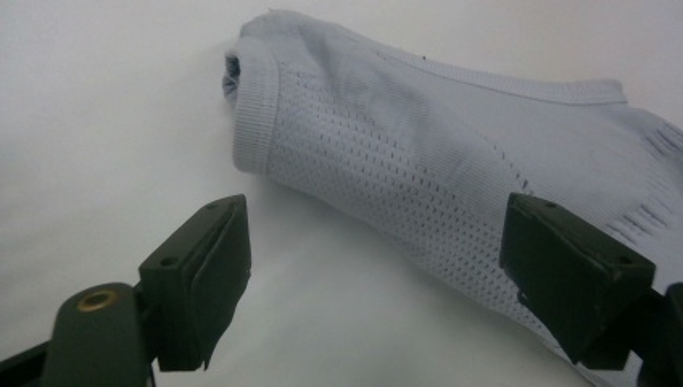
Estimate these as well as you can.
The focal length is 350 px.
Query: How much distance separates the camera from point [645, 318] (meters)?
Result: 0.062 meters
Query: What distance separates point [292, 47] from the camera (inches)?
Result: 5.8 inches
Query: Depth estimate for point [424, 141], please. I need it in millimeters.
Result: 121 millimeters
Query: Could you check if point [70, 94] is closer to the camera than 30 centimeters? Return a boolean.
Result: true
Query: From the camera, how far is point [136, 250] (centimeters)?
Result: 15.6 centimeters
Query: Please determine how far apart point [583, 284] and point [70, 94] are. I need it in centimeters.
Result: 22.6 centimeters
